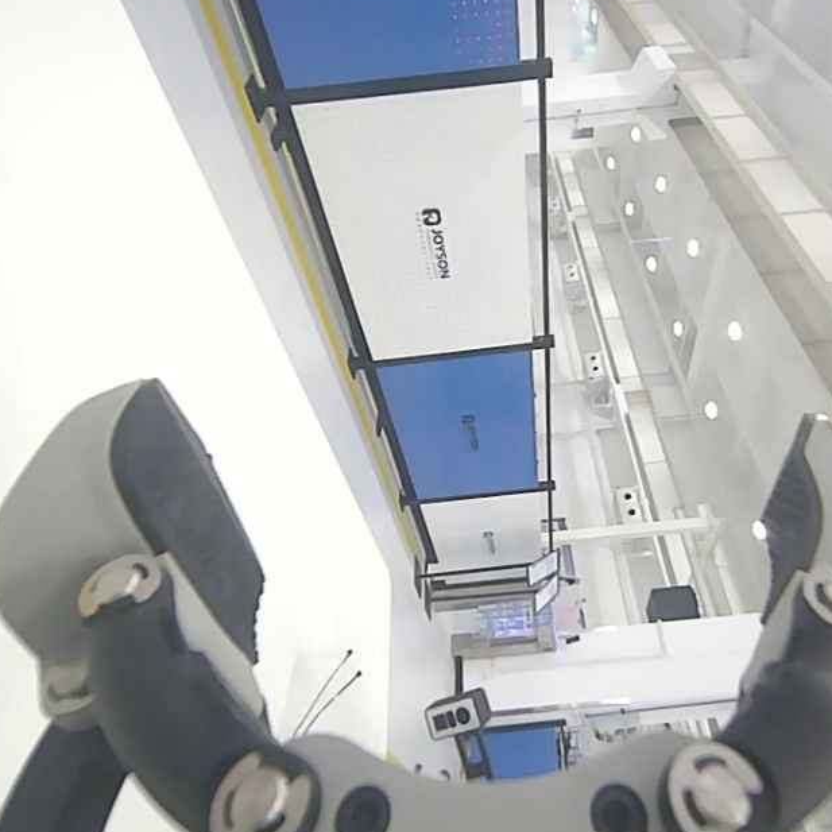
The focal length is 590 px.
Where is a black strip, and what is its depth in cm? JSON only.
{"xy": [540, 65], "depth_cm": 182.1}
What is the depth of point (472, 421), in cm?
266.2
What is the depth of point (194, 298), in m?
0.416
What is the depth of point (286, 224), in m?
1.947
